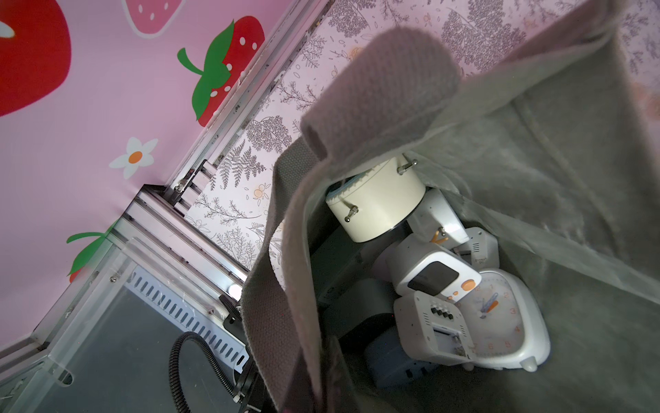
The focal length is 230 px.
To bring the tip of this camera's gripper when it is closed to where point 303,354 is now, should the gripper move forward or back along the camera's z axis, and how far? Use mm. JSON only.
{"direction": "back", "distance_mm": 19}

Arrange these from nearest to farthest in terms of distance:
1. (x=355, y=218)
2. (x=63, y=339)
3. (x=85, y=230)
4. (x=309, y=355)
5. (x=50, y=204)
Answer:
(x=309, y=355), (x=355, y=218), (x=50, y=204), (x=85, y=230), (x=63, y=339)

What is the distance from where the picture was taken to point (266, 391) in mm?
249

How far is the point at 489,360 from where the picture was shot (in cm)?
21.8

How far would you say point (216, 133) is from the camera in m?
0.366

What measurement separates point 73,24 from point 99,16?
2.1 centimetres

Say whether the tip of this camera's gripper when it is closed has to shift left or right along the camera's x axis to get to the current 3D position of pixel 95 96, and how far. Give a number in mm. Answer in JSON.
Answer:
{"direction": "left", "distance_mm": 227}

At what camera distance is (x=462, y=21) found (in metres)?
0.353

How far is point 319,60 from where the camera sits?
35.4cm

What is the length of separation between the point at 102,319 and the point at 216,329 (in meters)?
0.182

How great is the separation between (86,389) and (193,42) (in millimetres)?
517

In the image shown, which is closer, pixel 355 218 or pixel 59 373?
pixel 355 218

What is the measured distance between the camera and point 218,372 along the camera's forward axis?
1.113 ft

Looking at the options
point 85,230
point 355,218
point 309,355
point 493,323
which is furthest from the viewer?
point 85,230

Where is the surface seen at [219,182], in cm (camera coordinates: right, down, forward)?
(-16.1, -4.8, 36.3)

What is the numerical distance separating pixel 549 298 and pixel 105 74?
0.467m

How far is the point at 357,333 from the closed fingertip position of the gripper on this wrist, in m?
0.172

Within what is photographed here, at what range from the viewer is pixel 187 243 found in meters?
0.367

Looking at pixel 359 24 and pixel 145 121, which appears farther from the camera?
pixel 359 24

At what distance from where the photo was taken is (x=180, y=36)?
0.265 meters

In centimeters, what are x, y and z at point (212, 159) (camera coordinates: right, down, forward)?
(-17.3, -8.1, 36.4)

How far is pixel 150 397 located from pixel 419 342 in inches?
16.87

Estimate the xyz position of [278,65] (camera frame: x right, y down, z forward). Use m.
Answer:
(-0.067, -0.215, 0.354)

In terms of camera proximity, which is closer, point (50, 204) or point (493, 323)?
point (493, 323)

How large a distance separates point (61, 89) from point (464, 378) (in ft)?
1.499

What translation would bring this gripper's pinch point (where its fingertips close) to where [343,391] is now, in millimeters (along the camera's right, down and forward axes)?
(6, -3, -30)

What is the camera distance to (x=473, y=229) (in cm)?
25.6
